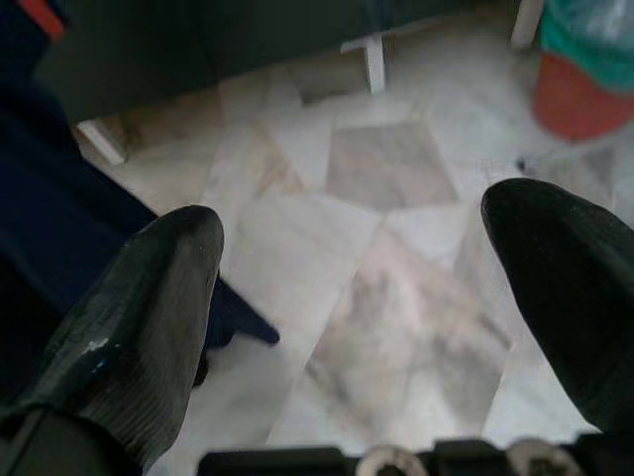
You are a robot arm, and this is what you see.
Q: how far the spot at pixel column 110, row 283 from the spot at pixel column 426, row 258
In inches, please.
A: 30.1 in
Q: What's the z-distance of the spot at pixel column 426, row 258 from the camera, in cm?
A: 78.5 cm
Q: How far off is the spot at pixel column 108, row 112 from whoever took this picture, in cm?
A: 85.1 cm
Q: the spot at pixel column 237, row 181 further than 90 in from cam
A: no
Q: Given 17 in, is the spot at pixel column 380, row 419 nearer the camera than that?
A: no
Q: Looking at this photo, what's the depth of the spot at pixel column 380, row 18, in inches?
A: 31.2 in
